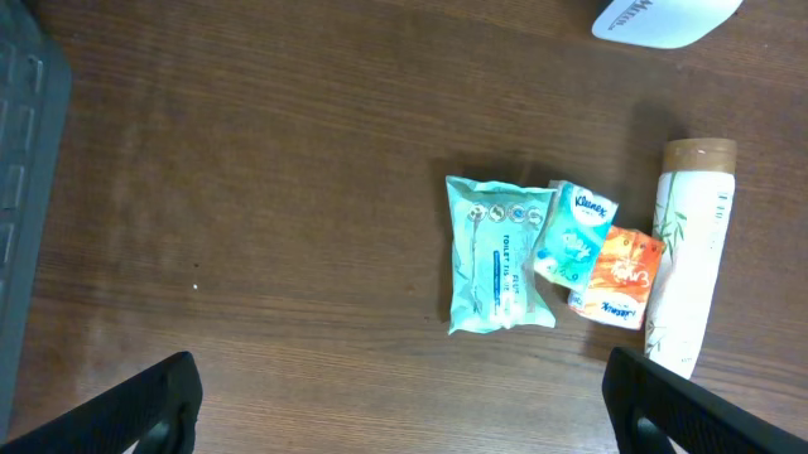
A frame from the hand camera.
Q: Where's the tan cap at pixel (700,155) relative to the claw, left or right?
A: Right
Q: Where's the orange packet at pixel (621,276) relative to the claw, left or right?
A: Right
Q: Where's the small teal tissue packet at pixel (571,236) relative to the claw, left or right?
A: Right
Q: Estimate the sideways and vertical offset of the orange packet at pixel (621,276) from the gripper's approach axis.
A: Right 172 mm, then down 105 mm
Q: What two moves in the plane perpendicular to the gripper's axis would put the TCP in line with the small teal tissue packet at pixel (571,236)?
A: Right 127 mm, then down 71 mm
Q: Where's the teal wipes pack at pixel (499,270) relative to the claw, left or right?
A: Right
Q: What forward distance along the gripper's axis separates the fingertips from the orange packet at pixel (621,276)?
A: 204 mm
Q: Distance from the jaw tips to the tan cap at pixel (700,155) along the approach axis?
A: 231 mm
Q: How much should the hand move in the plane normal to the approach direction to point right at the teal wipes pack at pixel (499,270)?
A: Right 71 mm, then down 93 mm
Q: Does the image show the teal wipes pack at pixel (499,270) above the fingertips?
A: Yes
